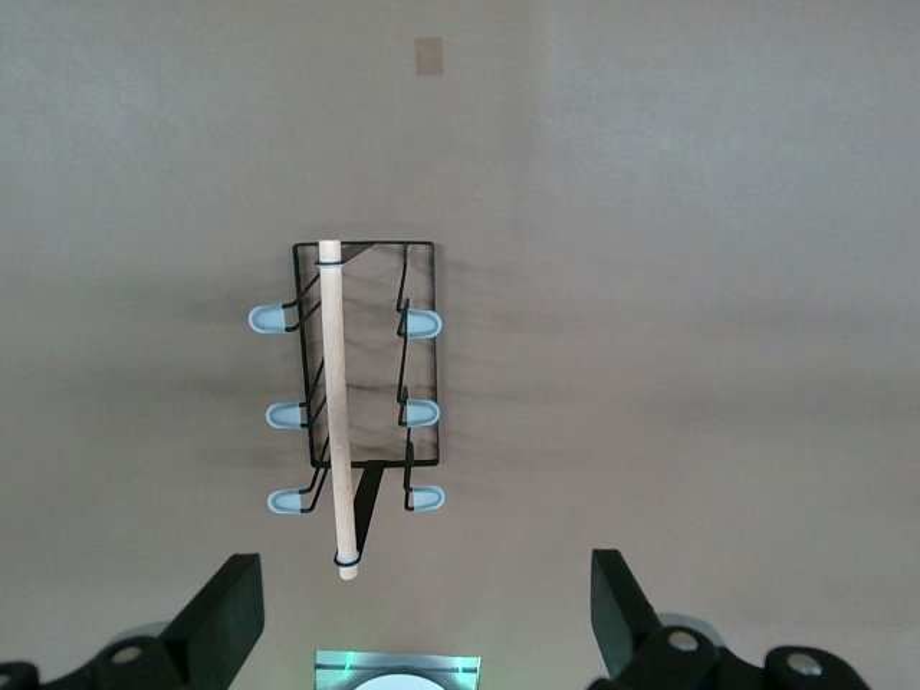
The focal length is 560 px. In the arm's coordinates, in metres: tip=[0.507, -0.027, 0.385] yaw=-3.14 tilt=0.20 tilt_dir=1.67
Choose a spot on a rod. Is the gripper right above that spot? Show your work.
Rod: pixel (331, 247)
Where the gripper would land: (445, 300)
Gap right in the image ≈ -0.069 m
Gap up in the image ≈ 0.070 m
Image right, in the arm's axes = (cos(yaw), sin(yaw)) = (cos(-3.14), sin(-3.14)) = (-1.000, -0.002)
Image up, in the arm's axes = (-sin(yaw), cos(yaw)) = (0.002, -1.000)
Move = gap right × image right + gap up × image up = -0.069 × (-1.000, -0.002) + 0.070 × (0.002, -1.000) = (0.069, -0.070) m
Target = tip + move = (0.507, -0.027) + (0.069, -0.070) = (0.576, -0.097) m
Length of the move = √(0.069² + (-0.070)²) = 0.098 m
Lined up (within 0.02 m)? 0.098 ≥ 0.02, so no
